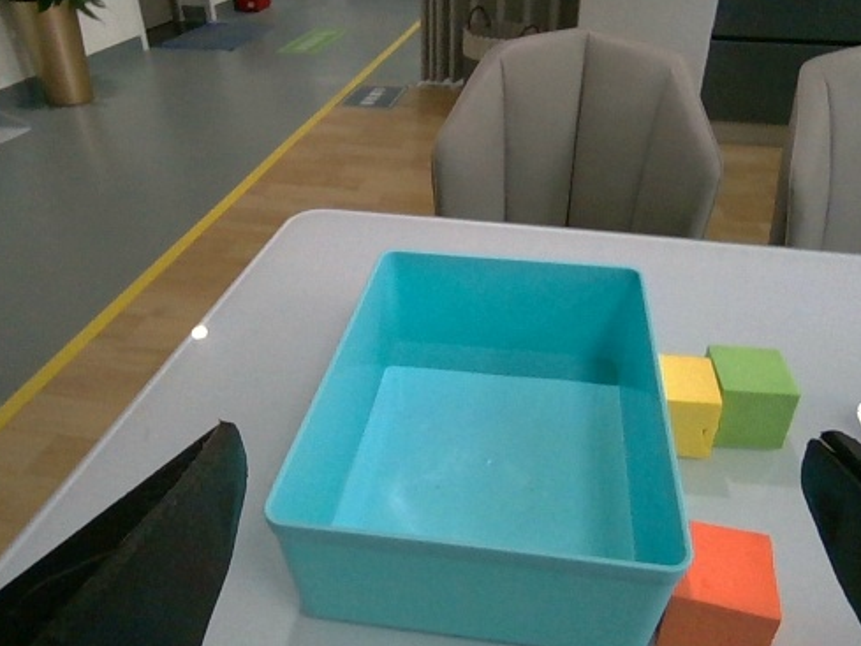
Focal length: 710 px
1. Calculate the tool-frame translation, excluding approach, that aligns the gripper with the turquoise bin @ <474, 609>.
It's 0.3 cm to the right and 29.2 cm down in the gripper's frame.
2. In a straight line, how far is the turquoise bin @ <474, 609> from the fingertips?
The turquoise bin @ <474, 609> is 34.8 cm away.
